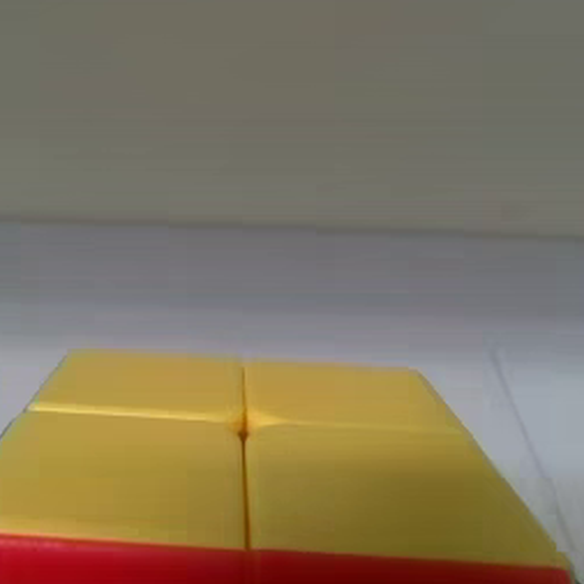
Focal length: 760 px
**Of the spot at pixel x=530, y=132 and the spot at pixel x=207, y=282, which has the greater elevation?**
The spot at pixel x=530, y=132

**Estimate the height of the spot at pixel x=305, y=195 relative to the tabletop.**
1.7 cm

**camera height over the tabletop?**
12.2 cm

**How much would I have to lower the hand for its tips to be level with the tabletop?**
4.0 cm

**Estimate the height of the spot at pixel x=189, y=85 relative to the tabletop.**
5.0 cm

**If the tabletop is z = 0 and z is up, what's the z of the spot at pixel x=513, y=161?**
2.9 cm

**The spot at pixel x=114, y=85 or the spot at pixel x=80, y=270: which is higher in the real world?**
The spot at pixel x=114, y=85

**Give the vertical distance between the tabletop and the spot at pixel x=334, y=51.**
6.0 cm

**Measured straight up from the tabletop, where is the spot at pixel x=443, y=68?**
5.6 cm

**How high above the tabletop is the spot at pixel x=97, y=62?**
5.6 cm

